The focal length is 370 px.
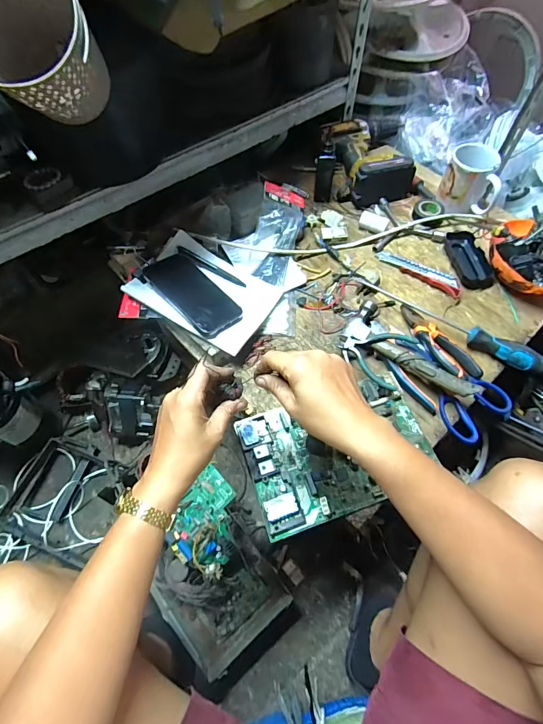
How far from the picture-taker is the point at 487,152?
2.193 ft

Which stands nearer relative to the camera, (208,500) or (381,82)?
(208,500)

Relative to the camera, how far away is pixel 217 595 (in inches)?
25.31

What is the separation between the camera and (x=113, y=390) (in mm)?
768

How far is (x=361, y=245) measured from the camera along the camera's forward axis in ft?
2.276

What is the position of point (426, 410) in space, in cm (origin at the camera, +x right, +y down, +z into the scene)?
(22.4, 6.9, 54.2)

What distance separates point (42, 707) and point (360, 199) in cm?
79.3

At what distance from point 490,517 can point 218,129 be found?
75.2 centimetres

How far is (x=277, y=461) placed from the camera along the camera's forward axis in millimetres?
509

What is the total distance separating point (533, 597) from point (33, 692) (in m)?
0.362

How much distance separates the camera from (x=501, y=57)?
1.178 m

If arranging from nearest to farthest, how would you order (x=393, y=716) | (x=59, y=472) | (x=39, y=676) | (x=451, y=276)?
(x=39, y=676), (x=393, y=716), (x=451, y=276), (x=59, y=472)

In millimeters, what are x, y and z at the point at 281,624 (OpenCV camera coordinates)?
(18, 474, 689)

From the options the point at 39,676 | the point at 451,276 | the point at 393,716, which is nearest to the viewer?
the point at 39,676

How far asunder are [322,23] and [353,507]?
848 mm

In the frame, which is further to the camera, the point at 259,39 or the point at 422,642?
the point at 259,39

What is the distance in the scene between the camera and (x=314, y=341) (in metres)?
0.605

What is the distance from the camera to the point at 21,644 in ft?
1.007

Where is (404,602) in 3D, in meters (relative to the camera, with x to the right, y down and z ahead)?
(0.180, 0.326, 0.517)

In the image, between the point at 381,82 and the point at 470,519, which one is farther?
the point at 381,82

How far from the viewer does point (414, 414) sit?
1.779 feet

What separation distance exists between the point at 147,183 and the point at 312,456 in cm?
56.4

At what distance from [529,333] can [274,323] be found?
41.1 centimetres
